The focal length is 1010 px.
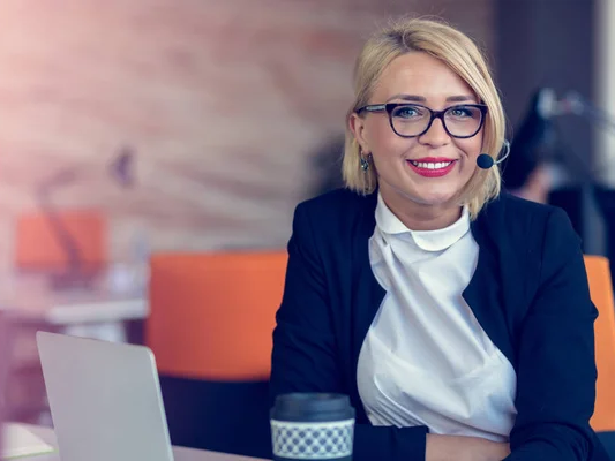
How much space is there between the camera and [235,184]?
6.26 m

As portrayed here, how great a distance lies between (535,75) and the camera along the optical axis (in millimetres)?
7196

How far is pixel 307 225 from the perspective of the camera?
1.75 m

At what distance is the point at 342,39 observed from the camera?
679 cm

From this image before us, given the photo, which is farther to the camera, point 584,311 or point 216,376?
point 216,376

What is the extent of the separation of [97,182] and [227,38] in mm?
1285

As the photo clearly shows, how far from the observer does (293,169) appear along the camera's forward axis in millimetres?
6510

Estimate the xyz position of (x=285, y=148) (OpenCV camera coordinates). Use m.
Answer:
(-0.14, -0.53, 6.46)

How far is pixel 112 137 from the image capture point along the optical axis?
5657 millimetres

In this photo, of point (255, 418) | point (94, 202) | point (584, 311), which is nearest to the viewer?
point (584, 311)

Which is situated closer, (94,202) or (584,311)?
(584,311)

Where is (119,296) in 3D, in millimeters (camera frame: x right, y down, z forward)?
(-777, 274, 4183)

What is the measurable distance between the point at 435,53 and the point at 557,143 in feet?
17.9

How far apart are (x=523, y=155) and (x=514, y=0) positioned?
374 centimetres

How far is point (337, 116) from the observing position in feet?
22.2

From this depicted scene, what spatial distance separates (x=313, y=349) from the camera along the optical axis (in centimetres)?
164

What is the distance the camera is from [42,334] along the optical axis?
1.20 m

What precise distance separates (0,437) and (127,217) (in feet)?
15.8

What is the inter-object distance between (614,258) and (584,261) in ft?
5.11

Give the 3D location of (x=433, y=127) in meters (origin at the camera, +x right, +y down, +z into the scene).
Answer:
(0.20, -0.16, 1.59)

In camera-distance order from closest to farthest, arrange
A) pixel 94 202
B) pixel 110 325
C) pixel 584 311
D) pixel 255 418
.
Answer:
pixel 584 311, pixel 255 418, pixel 110 325, pixel 94 202

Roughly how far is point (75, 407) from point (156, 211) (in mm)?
4777

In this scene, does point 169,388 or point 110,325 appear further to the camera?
point 110,325
